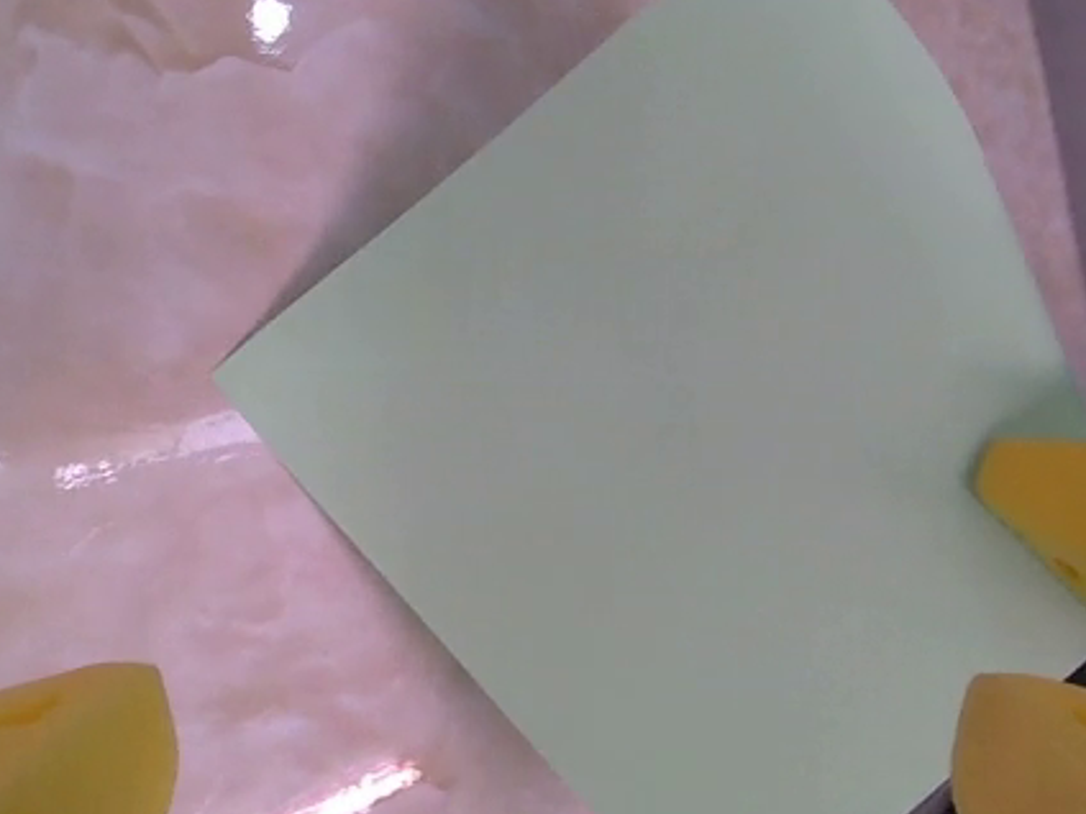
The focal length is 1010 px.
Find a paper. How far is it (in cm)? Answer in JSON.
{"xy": [651, 421], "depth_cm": 22.8}
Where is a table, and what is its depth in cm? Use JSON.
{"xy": [65, 293], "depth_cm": 20.8}
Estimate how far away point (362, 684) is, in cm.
24.5
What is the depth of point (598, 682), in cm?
23.0
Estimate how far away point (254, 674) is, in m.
0.23
